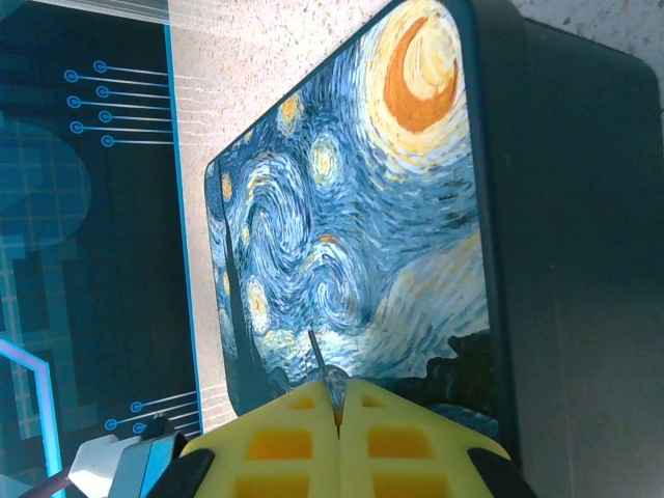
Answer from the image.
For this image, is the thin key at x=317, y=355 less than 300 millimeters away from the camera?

Yep.

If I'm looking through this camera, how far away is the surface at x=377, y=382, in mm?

97 millimeters.

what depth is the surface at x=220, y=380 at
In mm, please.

521 millimeters.

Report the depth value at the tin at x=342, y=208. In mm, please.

102 millimeters.

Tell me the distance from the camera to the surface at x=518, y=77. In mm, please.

70 millimeters.

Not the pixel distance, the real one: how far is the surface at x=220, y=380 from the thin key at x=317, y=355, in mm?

444 millimeters.

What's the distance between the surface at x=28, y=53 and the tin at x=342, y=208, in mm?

685 millimeters.

